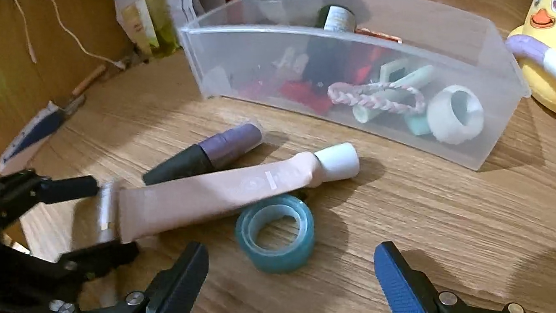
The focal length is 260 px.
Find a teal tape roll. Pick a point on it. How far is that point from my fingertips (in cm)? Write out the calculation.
Where the fingertips would meet: pixel (291, 251), depth ≈ 12.9 cm
Teal tape roll: pixel (285, 259), depth ≈ 11.8 cm
Forward = object depth - fingertip depth = 11.8 - 12.9 = -1.1 cm
Right of the fingertips ≈ -0.3 cm
Down from the fingertips ≈ 0.1 cm
Straight-line distance = √(forward² + right² + down²) = √((-1.1)² + (-0.3)² + 0.1²) = 1.1 cm
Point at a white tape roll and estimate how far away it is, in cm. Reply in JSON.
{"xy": [453, 111], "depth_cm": 12.9}
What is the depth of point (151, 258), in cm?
14.0
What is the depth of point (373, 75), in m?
0.14
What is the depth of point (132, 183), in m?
0.18
